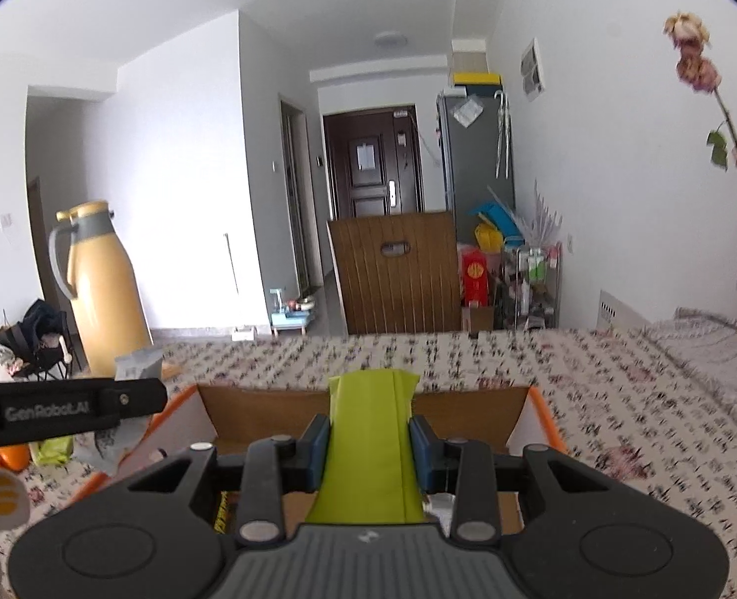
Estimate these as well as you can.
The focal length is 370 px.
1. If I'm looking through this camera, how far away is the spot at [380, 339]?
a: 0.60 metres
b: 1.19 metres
a
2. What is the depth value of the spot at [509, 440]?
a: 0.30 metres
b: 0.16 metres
a
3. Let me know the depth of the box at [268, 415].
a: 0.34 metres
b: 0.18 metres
a
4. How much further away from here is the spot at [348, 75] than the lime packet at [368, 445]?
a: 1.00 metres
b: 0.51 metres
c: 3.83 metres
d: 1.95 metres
c
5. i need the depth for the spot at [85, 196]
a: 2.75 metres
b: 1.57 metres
a
